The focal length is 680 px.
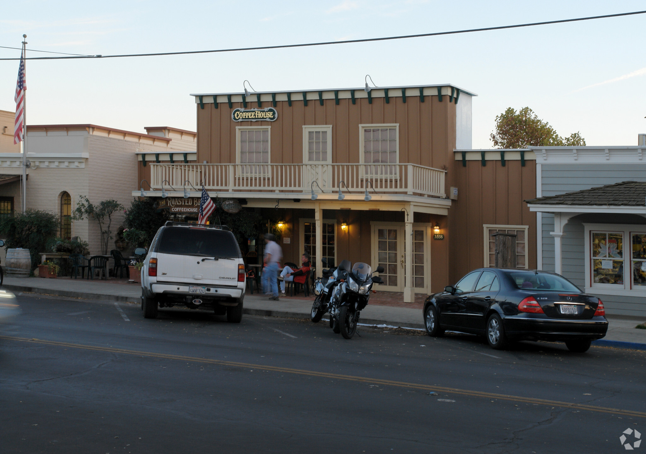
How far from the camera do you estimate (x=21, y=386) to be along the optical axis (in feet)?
25.1

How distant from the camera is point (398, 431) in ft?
20.5

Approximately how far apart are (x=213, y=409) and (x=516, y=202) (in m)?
15.8

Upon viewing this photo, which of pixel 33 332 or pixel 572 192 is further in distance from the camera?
pixel 572 192

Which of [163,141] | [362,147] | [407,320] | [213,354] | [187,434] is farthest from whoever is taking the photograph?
[163,141]

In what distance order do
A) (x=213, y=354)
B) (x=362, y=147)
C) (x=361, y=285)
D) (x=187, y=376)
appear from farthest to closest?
(x=362, y=147), (x=361, y=285), (x=213, y=354), (x=187, y=376)

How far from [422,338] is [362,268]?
187 cm

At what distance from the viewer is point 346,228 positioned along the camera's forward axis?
2309cm

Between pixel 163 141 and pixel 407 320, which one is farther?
pixel 163 141

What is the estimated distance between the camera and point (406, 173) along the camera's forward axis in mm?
21688

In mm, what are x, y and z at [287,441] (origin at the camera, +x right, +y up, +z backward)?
(-306, -1849, -5852)

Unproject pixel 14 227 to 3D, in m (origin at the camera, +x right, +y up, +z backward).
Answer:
(-11.10, 0.00, -24.45)

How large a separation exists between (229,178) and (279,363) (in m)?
13.1

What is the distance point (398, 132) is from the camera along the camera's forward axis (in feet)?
72.4

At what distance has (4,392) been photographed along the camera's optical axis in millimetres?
7309

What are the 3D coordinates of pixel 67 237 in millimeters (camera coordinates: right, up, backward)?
(-9516, -376, -25266)

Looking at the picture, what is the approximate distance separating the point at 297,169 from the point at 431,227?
185 inches

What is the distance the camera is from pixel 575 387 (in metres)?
8.47

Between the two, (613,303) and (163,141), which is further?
(163,141)

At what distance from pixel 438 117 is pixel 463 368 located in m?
13.2

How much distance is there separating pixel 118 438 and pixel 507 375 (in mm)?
5413

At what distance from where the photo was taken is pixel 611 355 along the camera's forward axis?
464 inches

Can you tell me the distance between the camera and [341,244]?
2328 cm
